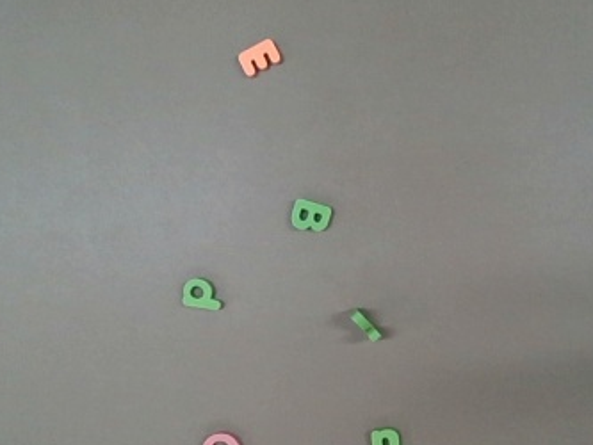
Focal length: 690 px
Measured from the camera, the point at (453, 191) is 0.57 m away.
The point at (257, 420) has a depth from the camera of 0.59 m.
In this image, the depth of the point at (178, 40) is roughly 0.59 m.
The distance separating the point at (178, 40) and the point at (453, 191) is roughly 0.26 m.
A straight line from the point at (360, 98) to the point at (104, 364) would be 0.31 m long.
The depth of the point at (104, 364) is 0.60 m.
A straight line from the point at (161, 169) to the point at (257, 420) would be 0.23 m long.
